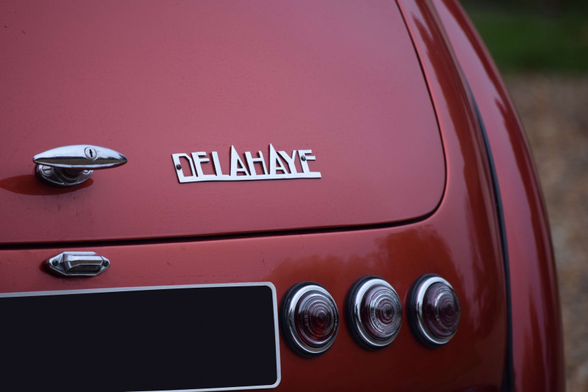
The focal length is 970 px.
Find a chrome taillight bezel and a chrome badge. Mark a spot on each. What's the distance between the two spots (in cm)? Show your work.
Chrome taillight bezel: at (290, 320), depth ≈ 107.8 cm
Chrome badge: at (243, 170), depth ≈ 110.2 cm
Offset across the image ≈ 17.5 cm
Depth offset = 110.2 − 107.8 = 2.4 cm
Total distance = √(offset across the image² + depth offset²) = √(17.5² + 2.4²) = 17.7 cm
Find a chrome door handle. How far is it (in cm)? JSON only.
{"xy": [74, 163], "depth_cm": 101.5}
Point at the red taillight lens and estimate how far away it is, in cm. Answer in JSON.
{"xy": [309, 318], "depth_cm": 108.0}
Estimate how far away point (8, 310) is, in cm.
101.2
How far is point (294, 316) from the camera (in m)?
1.08
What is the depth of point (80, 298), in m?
1.03
